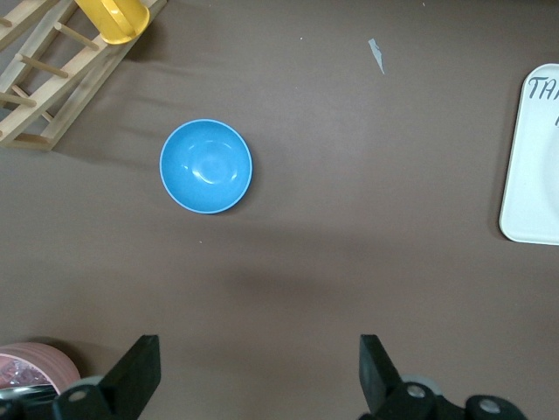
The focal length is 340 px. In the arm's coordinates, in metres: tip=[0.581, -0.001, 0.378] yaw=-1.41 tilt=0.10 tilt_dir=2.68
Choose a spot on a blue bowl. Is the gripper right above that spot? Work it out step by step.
Blue bowl: pixel (204, 162)
Going straight down, the gripper lands at: (289, 213)
Error right in the image ≈ -0.128 m
Error up in the image ≈ 0.083 m
Image right, in the arm's axes = (cos(yaw), sin(yaw)) = (cos(-1.41), sin(-1.41)) = (0.160, -0.987)
Image up, in the arm's axes = (-sin(yaw), cos(yaw)) = (0.987, 0.160)
Move = error right · image right + error up · image up = -0.128 · (0.160, -0.987) + 0.083 · (0.987, 0.160) = (0.061, 0.140) m
Goal = tip + move = (0.581, -0.001) + (0.061, 0.140) = (0.642, 0.139) m
Distance to move = √(0.061² + 0.140²) = 0.153 m
Lined up (within 0.02 m)? 0.153 ≥ 0.02, so no
